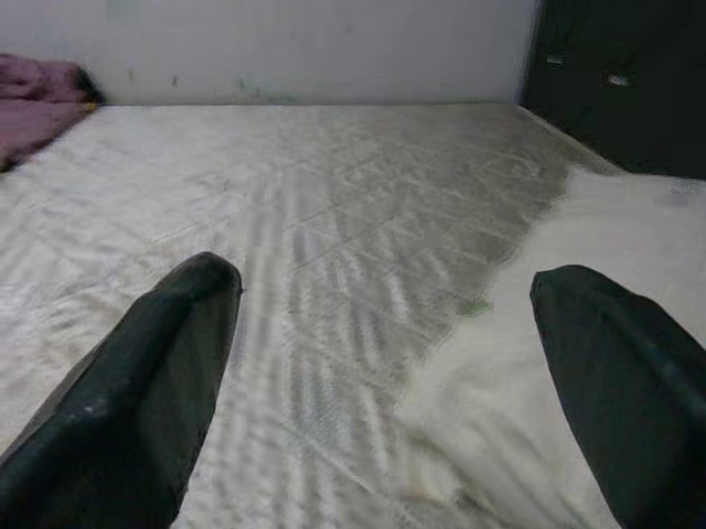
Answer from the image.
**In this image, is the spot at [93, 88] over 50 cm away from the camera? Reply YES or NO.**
YES.

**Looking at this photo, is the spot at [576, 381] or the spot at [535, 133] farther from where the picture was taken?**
The spot at [535, 133].

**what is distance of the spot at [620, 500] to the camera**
7 cm.

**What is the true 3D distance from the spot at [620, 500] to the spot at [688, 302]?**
33 cm.

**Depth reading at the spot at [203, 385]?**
8 cm.

